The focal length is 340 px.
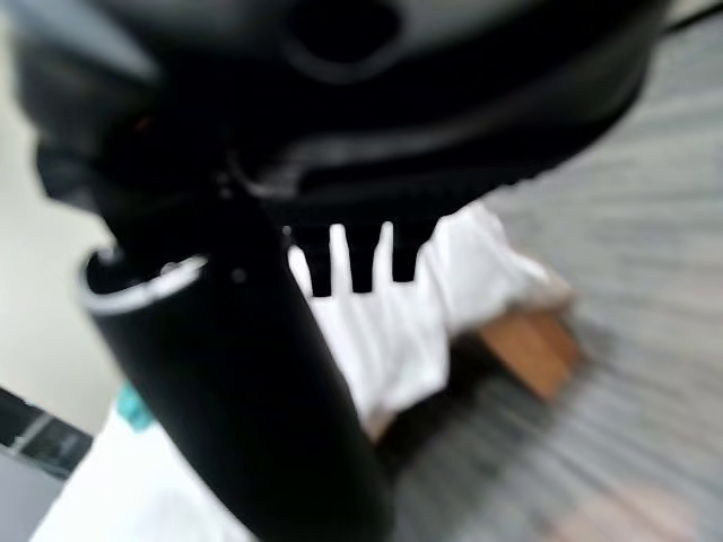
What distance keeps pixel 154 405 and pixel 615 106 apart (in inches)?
3.64

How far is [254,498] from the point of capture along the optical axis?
0.241ft

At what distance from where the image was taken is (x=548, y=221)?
115.4cm

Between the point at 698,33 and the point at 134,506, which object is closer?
the point at 134,506

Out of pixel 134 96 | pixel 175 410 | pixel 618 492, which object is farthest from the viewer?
pixel 618 492

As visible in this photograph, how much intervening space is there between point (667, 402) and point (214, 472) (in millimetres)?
769

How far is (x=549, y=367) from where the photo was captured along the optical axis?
0.721m

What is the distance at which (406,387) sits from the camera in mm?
628

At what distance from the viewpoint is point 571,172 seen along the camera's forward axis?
123.1 centimetres

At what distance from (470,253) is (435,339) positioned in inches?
6.29

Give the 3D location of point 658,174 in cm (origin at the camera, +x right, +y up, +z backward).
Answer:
(79.3, 28.9, -90.7)

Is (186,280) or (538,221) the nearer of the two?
(186,280)

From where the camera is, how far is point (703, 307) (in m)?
0.625

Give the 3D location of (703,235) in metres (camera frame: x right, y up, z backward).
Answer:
(0.717, 0.099, -0.708)

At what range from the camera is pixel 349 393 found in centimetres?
8.9

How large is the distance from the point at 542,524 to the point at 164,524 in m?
0.673

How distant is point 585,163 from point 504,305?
35.64 inches

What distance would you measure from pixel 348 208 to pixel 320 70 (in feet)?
0.074

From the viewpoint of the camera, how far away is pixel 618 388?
2.150ft

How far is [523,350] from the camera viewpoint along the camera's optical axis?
69.0cm

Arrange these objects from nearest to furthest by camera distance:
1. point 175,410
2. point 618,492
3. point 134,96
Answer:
1. point 134,96
2. point 175,410
3. point 618,492

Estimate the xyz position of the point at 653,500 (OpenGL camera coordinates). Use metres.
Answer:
(0.446, -0.333, -0.514)

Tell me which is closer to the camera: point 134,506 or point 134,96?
point 134,96
